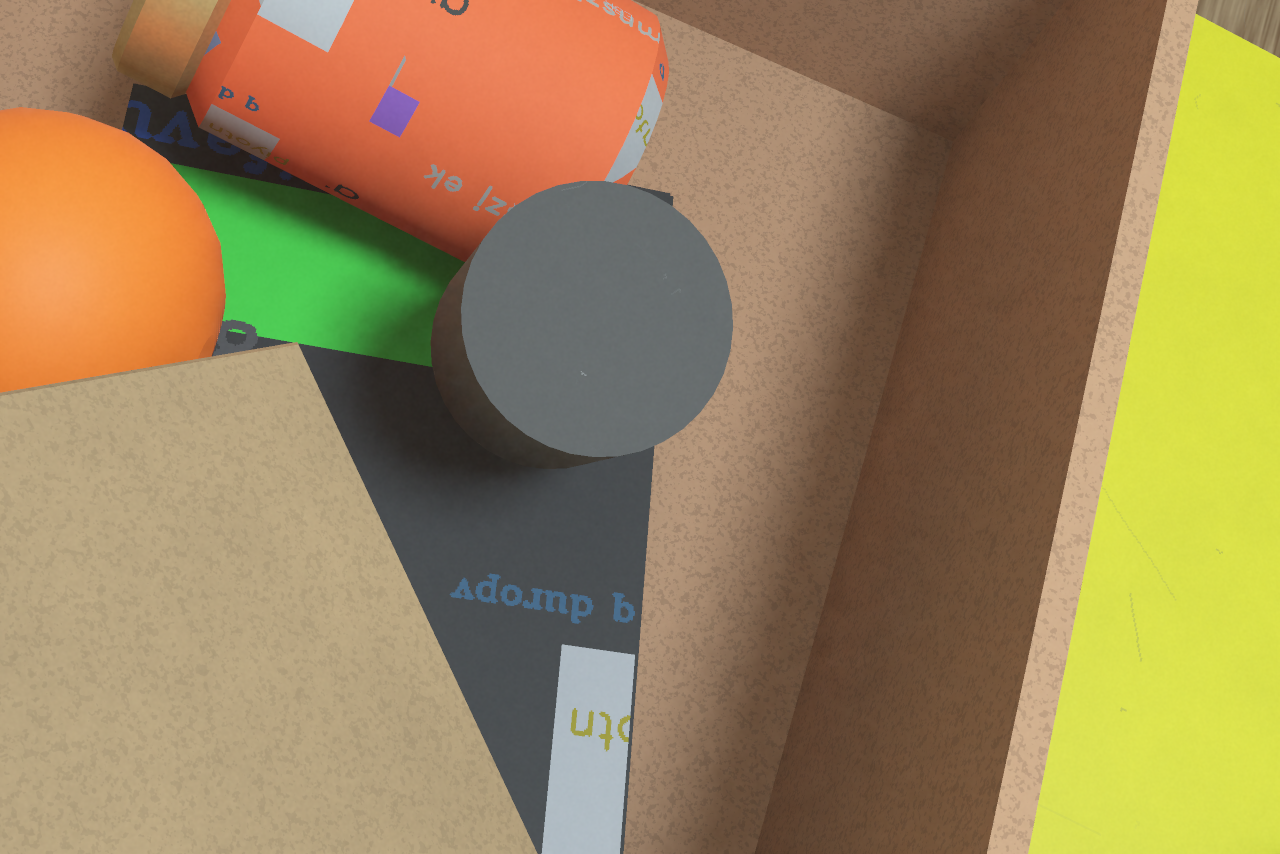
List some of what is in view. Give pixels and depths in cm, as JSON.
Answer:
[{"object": "cylinder", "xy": [582, 327], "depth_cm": 26.6}]

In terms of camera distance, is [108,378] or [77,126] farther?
[77,126]

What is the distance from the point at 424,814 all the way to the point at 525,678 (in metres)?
0.08

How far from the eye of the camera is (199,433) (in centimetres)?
24.1

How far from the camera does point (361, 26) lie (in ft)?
0.95

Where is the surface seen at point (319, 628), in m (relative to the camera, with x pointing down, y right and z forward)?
(0.031, -0.049, 0.241)

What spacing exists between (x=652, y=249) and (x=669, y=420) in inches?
1.16

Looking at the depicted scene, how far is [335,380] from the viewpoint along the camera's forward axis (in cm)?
33.7

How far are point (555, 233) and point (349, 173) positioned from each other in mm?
61

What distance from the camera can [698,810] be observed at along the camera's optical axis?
33.4 centimetres

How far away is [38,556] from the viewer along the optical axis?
0.21 metres

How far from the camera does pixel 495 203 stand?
1.011 feet

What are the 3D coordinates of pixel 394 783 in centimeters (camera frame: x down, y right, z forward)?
(5.4, -3.7, 23.9)

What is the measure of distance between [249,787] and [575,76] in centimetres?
14.9

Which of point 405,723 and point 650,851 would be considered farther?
point 650,851

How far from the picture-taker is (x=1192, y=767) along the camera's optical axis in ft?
1.22

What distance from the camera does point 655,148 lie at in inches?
15.56

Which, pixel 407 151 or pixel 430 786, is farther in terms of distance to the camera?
pixel 407 151
